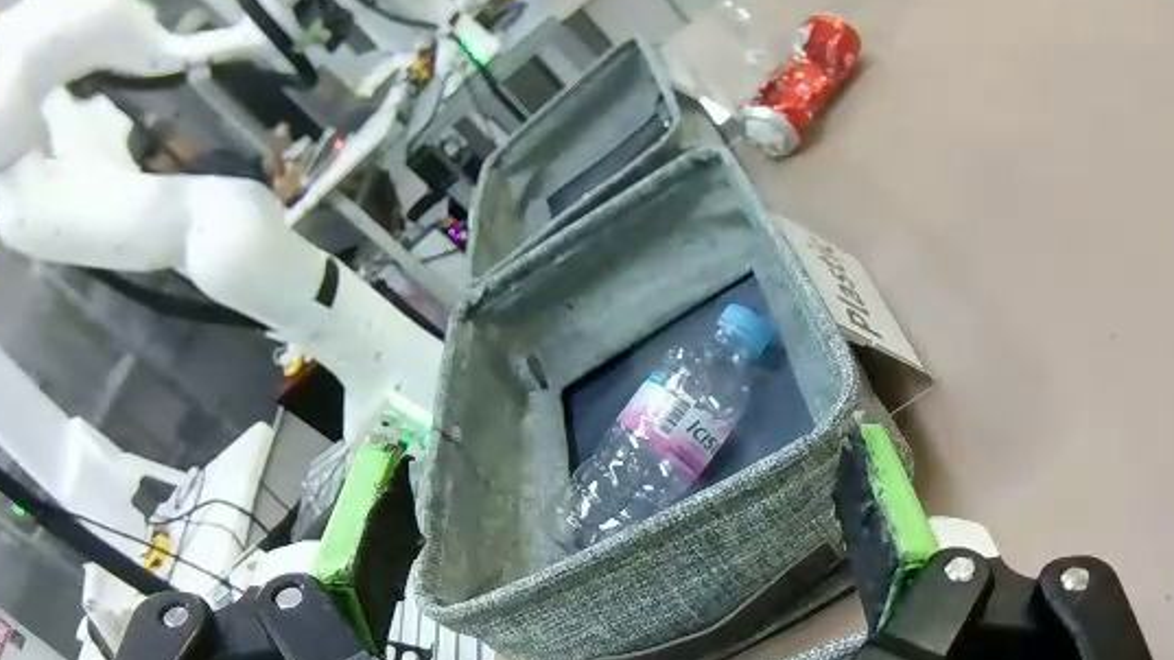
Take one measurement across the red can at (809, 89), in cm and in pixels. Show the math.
Physical span ≈ 5.0 cm
Opposite edges: (779, 68), (830, 105)
Apparent span = √((830 - 779)² + (105 - 68)²) = 63 px
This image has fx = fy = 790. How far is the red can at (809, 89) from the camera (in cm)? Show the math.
Distance from the camera = focal length × physical span / apparent span = 790 × 5.0 / 63 = 62.7 cm
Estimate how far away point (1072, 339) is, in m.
0.33
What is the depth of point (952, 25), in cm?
56.2
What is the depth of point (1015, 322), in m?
0.36
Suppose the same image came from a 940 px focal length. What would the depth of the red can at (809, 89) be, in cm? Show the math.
Distance from the camera = focal length × physical span / apparent span = 940 × 5.0 / 63 = 74.6 cm
